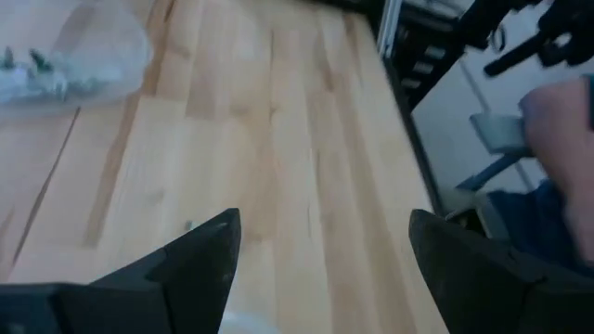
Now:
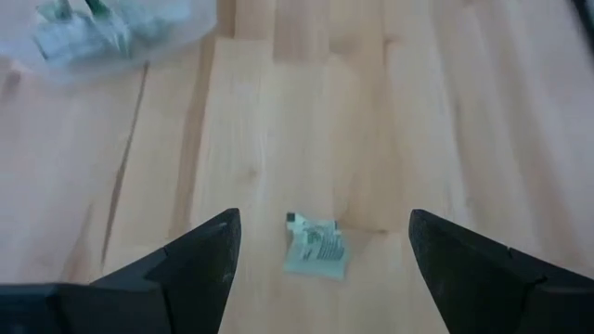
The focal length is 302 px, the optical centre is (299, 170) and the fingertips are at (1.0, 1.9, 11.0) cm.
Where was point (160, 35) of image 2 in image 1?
[93, 90]
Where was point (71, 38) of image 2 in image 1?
[14, 83]
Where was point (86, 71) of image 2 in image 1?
[24, 109]
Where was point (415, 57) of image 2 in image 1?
[291, 122]
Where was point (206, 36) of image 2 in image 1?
[132, 94]
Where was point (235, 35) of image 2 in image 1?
[156, 95]
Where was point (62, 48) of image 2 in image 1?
[5, 89]
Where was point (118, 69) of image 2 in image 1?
[52, 110]
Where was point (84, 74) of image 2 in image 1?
[22, 111]
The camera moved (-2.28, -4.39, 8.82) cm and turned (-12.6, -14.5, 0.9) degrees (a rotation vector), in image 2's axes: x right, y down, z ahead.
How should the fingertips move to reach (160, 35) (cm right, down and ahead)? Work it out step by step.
Match in image 1: (93, 90)
Lens distortion: small, but the point shifts too little to triangulate reliably
Depth by eye ≈ 23.5 cm
Right of the camera ≈ -11.0 cm
Down from the camera ≈ -10.6 cm
From the fingertips = (right, down, depth) - fingertips = (-11.0, -10.6, 23.5) - (1.0, 1.9, 11.0) = (-12.0, -12.5, 12.5) cm
Between the fingers? no
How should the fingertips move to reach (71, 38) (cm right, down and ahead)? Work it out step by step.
Match in image 1: (14, 83)
Lens distortion: small
Corrected for the turn = (14, 83) rotated by (12.6, 14.5, -0.9) degrees = (116, 32)
Shift in x = 116 - 71 = 45 px
Pixels from centre = 116 - 299 = -183 px
Depth = (focal length × move right - pixels from centre × move ahead) / shift = (302 × (-2.28) - (-183) × 8.82) / 45 = (-688.56 - (-1614.06)) / 45 = 925.5 / 45 = 20.6 cm
Right of the camera ≈ -15.8 cm
Down from the camera ≈ -9.1 cm
From the fingertips = (right, down, depth) - fingertips = (-15.8, -9.1, 20.6) - (1.0, 1.9, 11.0) = (-16.8, -11.0, 9.6) cm
Between the fingers? no
